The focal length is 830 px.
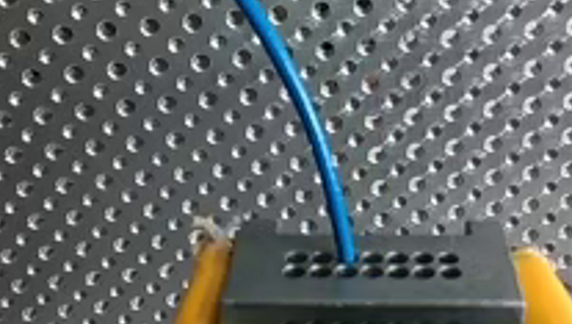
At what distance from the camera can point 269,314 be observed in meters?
0.138

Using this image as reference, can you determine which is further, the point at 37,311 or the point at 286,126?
the point at 37,311

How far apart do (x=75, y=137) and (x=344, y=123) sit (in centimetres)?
13.3

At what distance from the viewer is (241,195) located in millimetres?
438

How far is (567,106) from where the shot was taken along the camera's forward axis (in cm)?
40.6

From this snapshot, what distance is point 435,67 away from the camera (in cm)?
39.8

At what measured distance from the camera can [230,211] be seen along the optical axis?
1.455ft

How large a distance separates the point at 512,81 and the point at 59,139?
22.6 cm

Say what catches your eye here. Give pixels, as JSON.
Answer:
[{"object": "grey connector", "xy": [374, 281]}, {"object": "blue cable", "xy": [244, 1]}]

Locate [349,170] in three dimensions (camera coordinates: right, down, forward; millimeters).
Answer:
(33, 4, 428)

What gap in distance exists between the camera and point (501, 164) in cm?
42.3

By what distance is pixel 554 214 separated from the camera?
17.23 inches

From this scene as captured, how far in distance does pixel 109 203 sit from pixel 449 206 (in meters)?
0.178

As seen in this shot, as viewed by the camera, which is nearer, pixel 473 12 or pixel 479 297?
pixel 479 297

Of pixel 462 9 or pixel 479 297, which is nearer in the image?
pixel 479 297

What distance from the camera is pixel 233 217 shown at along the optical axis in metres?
0.445

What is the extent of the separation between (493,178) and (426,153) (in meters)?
0.040

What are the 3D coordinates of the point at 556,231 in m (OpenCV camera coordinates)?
(0.147, 0.038, 0.443)
